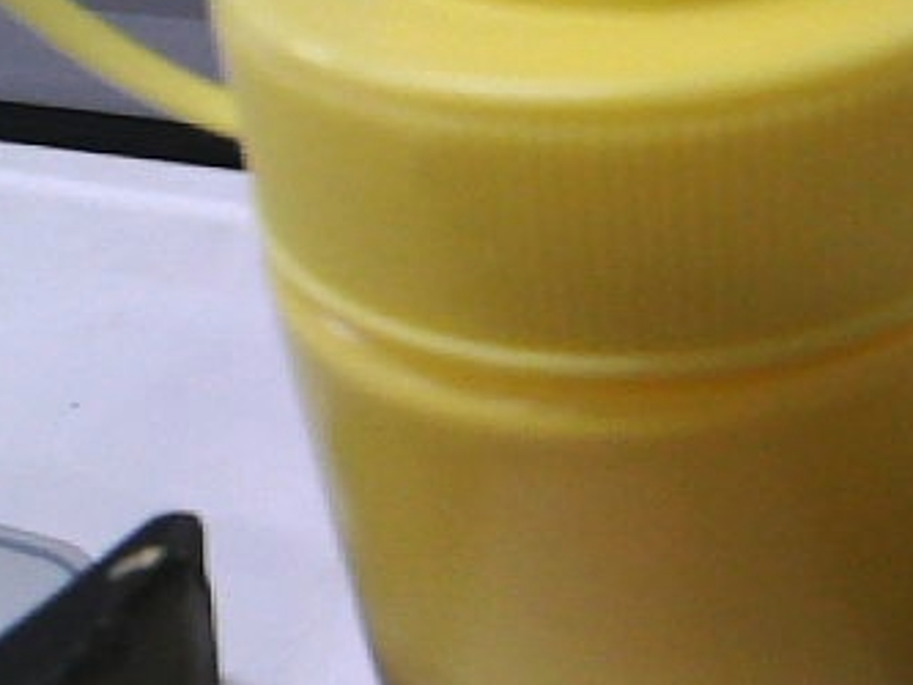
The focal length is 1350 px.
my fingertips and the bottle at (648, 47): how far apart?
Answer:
approximately 0.059 meters
